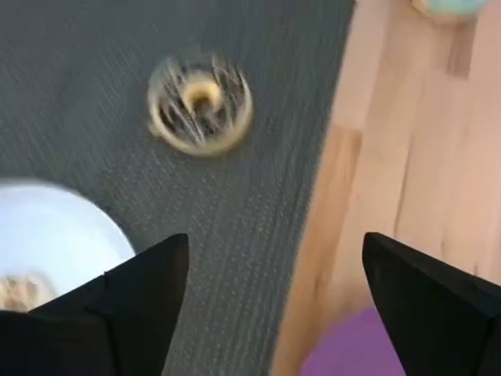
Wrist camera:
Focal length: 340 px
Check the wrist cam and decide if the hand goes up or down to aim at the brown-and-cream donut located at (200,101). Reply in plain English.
Shift up, then it points at the brown-and-cream donut located at (200,101).
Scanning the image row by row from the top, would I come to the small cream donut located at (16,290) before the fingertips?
Nope.
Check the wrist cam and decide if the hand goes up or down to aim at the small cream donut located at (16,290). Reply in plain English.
Shift down, then it points at the small cream donut located at (16,290).
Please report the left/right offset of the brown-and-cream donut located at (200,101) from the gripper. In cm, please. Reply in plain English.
Roughly 4.6 cm to the left for the brown-and-cream donut located at (200,101).
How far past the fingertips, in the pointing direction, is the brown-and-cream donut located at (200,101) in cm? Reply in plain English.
It's 16.6 cm.
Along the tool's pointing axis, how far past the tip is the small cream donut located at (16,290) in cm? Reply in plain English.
9.8 cm along the approach axis.
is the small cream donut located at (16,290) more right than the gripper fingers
nope
